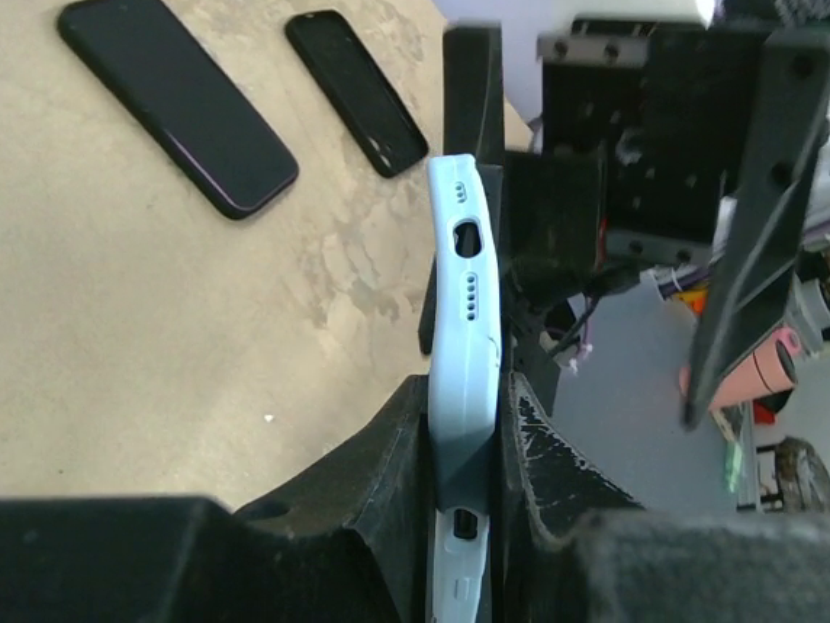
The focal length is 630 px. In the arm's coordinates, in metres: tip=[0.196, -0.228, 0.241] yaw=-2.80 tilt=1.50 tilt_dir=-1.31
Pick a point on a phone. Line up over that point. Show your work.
Phone: at (119, 28)
Spot straight below the gripper: (91, 545)
Error right in the image ≈ -0.091 m (as if seen from straight overhead; perspective puts the point's pixel right of the landing spot)
Error up in the image ≈ 0.271 m
Image right, in the arm's axes = (cos(yaw), sin(yaw)) = (cos(-2.80), sin(-2.80)) = (-0.942, -0.335)
Image up, in the arm's axes = (-sin(yaw), cos(yaw)) = (0.335, -0.942)
Move = error right × image right + error up × image up = -0.091 × (-0.942, -0.335) + 0.271 × (0.335, -0.942) = (0.177, -0.225) m
New position = tip + move = (0.196, -0.228) + (0.177, -0.225) = (0.373, -0.453) m
Distance to move = √(0.177² + (-0.225)²) = 0.286 m
Lined up already (within 0.02 m)? 0.286 ≥ 0.02, so no
